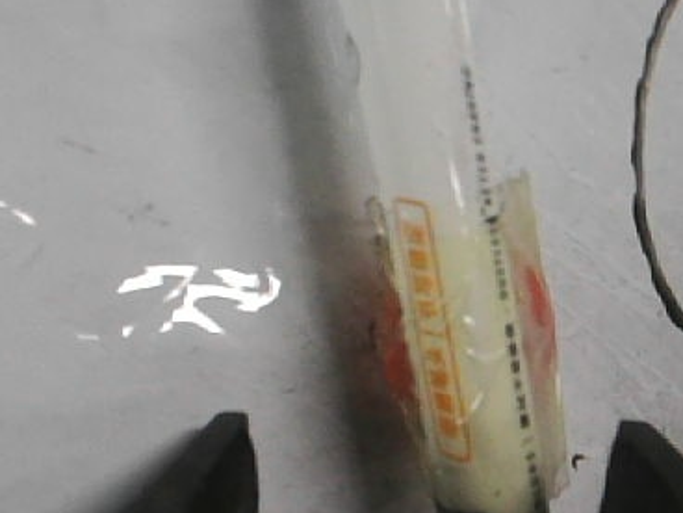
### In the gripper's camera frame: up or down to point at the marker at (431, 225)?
Up.

